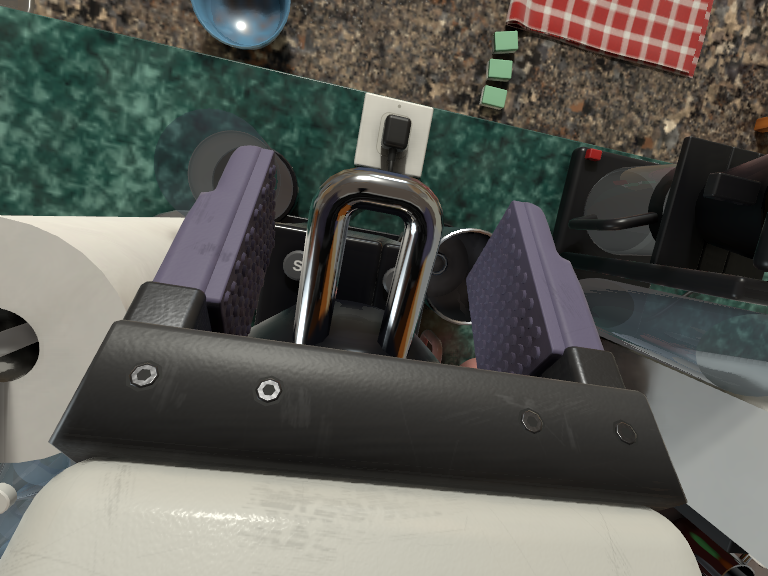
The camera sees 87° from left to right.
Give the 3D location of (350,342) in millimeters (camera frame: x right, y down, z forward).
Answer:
(-14, 23, 170)

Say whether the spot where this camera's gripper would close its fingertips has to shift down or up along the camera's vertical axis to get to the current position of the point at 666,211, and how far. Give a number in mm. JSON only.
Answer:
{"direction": "up", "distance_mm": 50}

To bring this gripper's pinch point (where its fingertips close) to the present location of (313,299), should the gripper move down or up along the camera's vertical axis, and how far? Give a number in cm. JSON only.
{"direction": "down", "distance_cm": 2.5}

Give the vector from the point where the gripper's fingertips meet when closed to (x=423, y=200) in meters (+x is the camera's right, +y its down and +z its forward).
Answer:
(0.014, -0.010, 0.013)

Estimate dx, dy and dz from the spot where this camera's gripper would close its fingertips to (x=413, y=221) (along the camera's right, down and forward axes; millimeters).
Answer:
(10, -3, 17)

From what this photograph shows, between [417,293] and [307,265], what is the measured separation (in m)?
0.044

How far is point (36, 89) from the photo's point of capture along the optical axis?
44.1 centimetres

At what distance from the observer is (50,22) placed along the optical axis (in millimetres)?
432

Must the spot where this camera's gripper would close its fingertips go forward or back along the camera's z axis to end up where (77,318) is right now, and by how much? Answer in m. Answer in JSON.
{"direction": "forward", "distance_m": 0.082}

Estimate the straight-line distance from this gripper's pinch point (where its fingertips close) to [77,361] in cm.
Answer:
19.3

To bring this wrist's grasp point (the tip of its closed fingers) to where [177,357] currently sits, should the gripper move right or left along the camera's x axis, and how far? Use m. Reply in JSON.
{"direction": "left", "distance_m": 0.032}

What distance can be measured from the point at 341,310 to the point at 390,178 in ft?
0.265

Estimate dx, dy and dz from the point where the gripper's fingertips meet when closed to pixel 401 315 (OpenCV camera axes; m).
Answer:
(0.007, 0.032, 0.033)

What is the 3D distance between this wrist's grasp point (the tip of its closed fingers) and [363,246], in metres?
0.150

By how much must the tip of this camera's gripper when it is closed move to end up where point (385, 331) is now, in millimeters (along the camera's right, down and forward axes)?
(0, 39, 39)

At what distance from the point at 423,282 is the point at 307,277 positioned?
45mm

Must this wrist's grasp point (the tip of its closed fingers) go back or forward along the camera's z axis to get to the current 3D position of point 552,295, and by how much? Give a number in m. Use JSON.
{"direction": "back", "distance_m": 0.032}

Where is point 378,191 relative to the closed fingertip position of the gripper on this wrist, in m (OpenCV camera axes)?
(-0.002, -0.013, 0.010)

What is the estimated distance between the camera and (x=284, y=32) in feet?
1.898

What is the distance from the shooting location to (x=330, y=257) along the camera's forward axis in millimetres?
150
